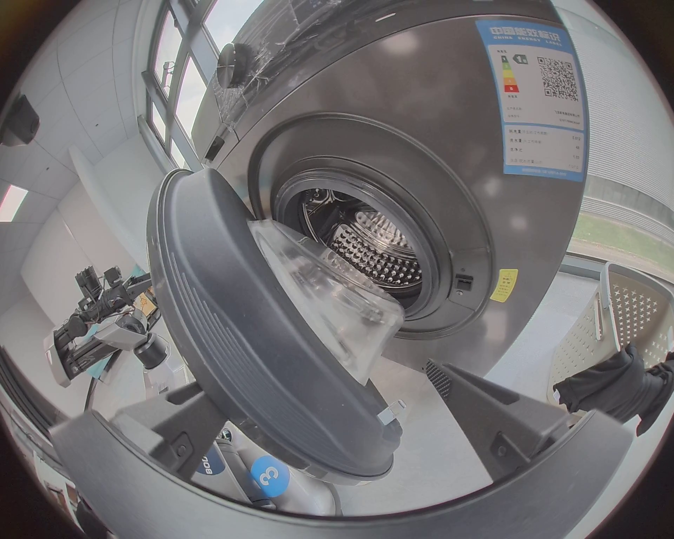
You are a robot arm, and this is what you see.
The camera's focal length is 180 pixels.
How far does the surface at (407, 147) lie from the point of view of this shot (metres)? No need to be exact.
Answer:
0.13 m
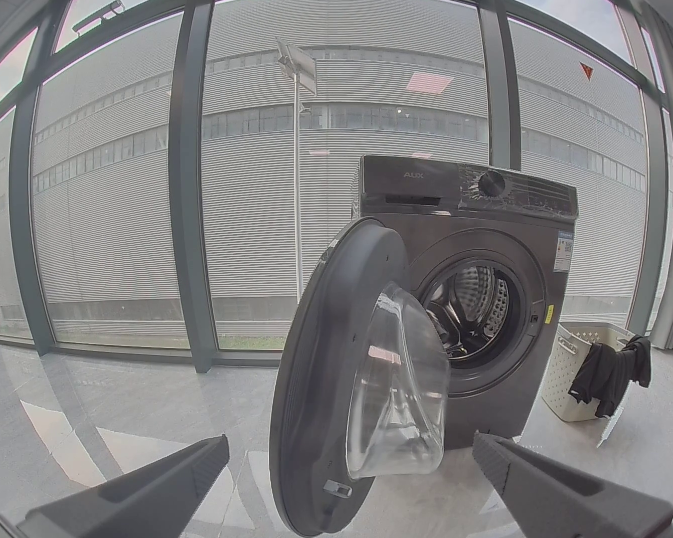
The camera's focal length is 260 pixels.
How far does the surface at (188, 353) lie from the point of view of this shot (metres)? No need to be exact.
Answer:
1.27 m
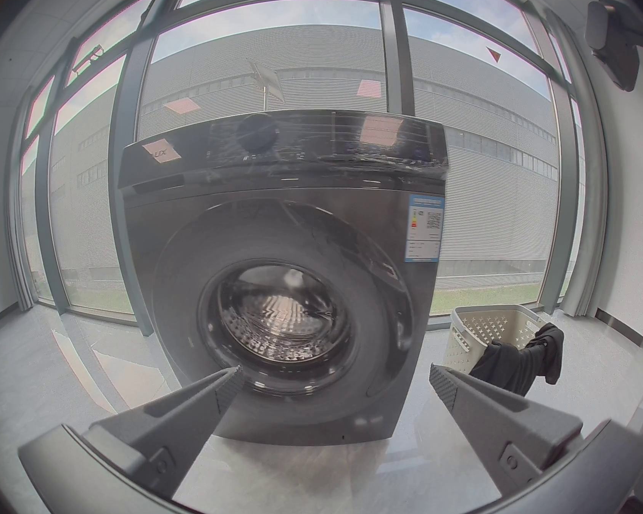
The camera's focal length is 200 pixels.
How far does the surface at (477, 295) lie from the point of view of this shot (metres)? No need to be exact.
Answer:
1.05 m
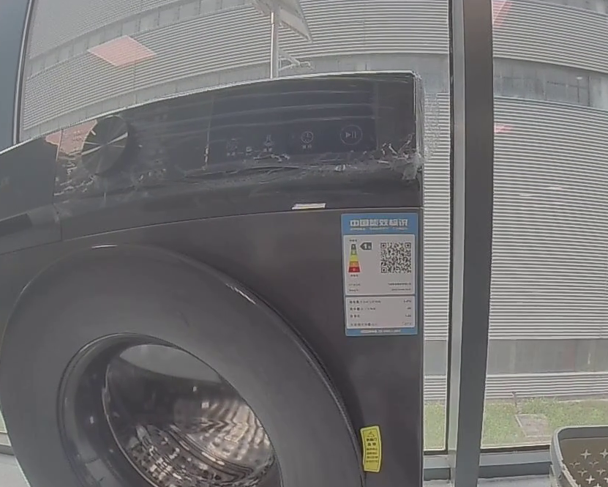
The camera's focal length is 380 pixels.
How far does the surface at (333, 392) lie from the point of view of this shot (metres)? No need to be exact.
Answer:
0.31 m
